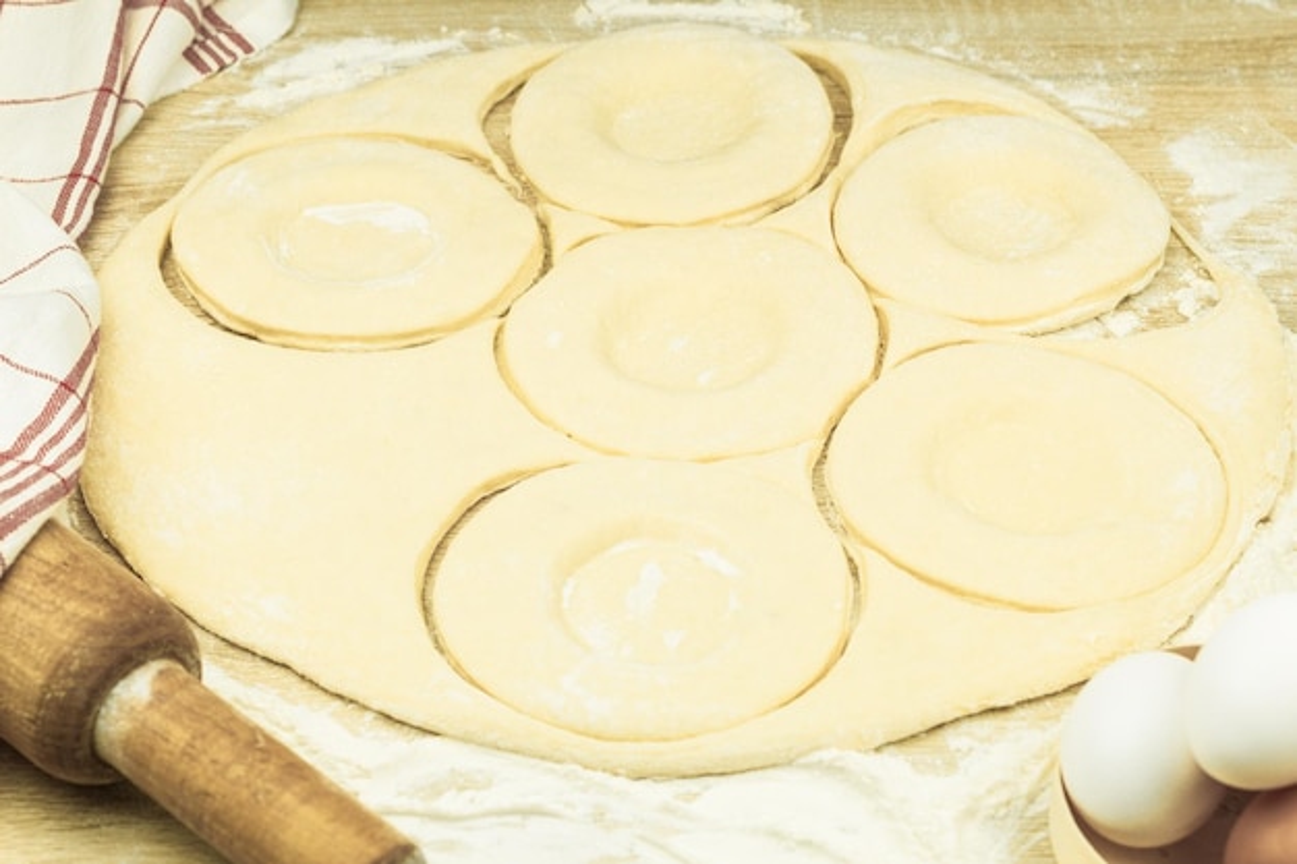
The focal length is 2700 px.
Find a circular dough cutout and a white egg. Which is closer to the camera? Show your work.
Circular dough cutout: at (643, 597), depth: about 81.2 cm
White egg: at (1136, 753), depth: about 68.6 cm
Depths: 68.6 < 81.2
Closer: white egg
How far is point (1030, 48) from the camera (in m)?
1.07
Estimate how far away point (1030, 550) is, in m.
0.82
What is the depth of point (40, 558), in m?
0.78
